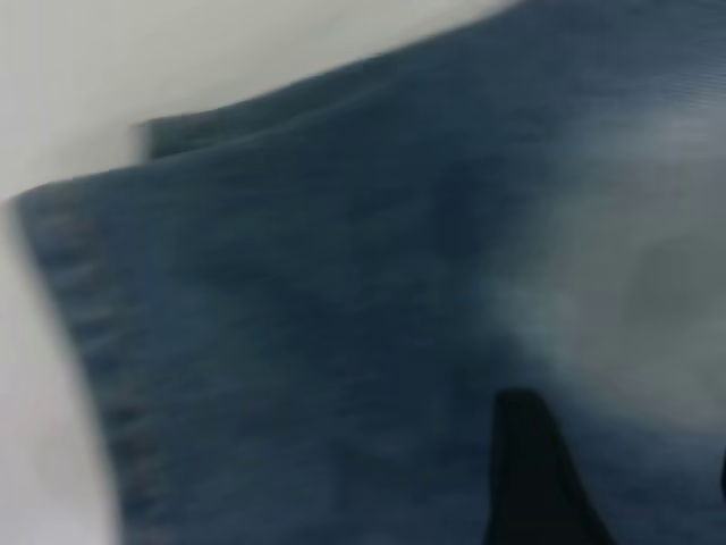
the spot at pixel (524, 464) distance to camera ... 10.1 cm.
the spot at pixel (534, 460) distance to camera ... 10.3 cm.
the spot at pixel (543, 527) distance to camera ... 8.5 cm.
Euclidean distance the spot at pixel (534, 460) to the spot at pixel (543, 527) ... 1.9 cm.
